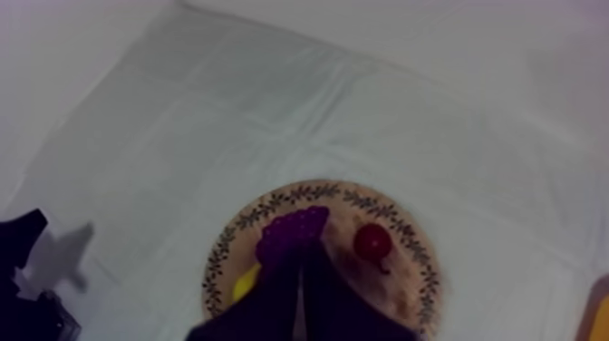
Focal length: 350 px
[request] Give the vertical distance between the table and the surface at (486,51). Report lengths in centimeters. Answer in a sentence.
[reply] Relative to the table, the height of the surface at (486,51) is 9.2 cm.
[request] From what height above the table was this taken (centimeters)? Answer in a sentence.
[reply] The camera is 45.3 cm above the table.
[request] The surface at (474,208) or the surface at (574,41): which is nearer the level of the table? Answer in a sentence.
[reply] Of the surface at (474,208) and the surface at (574,41), the surface at (474,208) is lower.
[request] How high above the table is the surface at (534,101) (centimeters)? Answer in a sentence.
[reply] Measured up from the table, the surface at (534,101) is at 4.4 cm.
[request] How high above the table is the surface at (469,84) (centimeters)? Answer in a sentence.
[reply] Measured up from the table, the surface at (469,84) is at 1.8 cm.
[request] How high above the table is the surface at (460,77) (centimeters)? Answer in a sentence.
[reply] The surface at (460,77) is 2.4 cm above the table.
